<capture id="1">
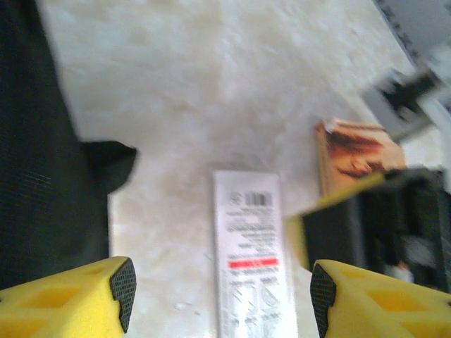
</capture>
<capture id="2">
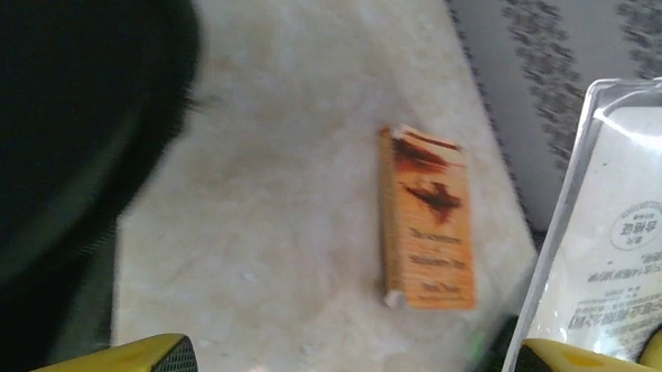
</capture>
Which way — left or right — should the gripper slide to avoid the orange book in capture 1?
left
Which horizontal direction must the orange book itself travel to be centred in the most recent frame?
left
